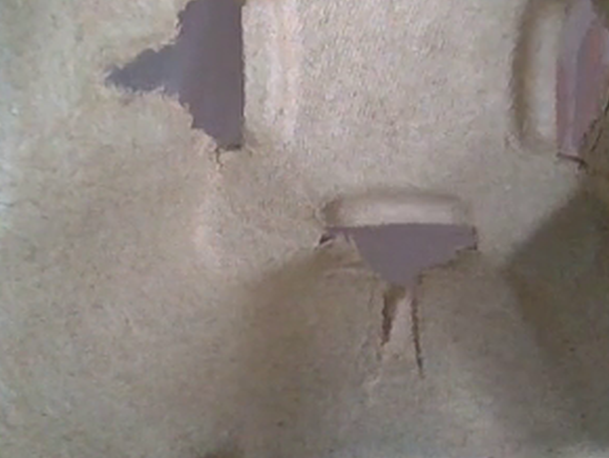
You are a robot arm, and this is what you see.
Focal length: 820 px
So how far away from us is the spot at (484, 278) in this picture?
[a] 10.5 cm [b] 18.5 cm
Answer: [a]
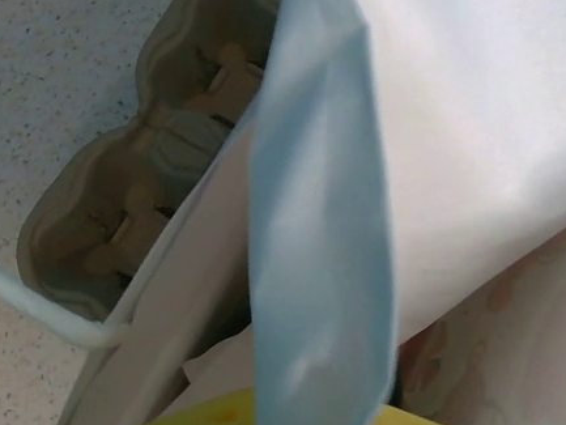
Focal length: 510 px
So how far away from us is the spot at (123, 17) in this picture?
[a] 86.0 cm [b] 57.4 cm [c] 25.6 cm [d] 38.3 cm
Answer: [d]
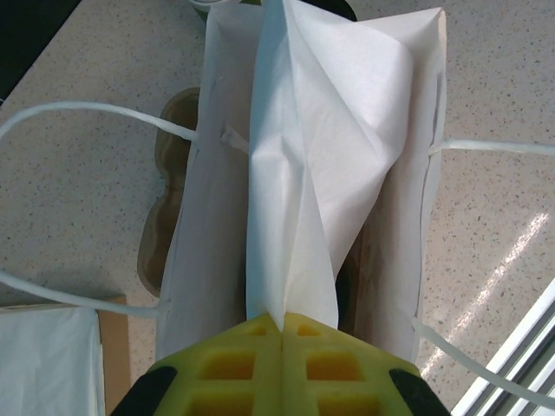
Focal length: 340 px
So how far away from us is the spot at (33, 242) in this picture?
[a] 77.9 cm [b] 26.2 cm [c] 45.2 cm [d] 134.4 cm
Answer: [c]
